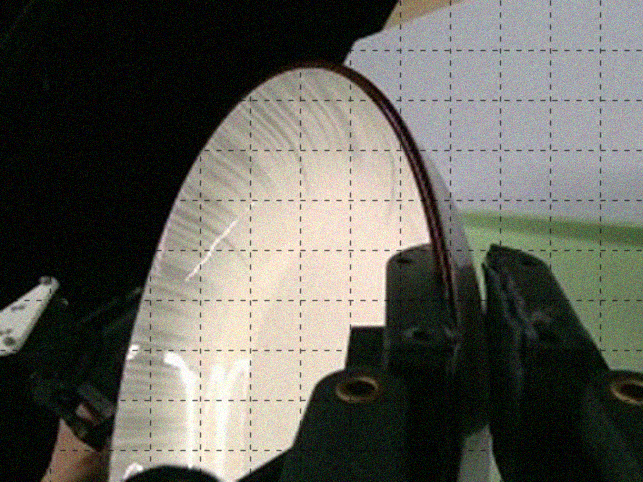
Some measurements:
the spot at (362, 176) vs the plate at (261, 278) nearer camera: the spot at (362, 176)
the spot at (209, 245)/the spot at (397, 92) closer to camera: the spot at (209, 245)
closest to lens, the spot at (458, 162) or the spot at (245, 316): the spot at (245, 316)
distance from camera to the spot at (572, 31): 386 millimeters
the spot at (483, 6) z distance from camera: 502 millimeters
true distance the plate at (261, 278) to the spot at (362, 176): 61 millimeters
